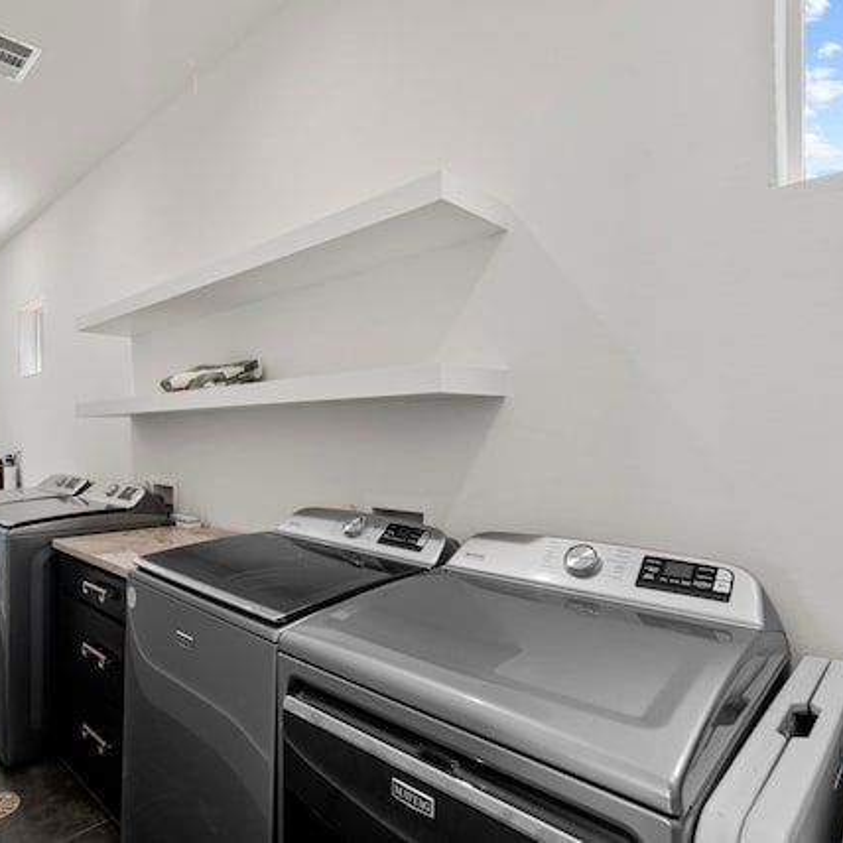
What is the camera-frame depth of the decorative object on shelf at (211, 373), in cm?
217.6
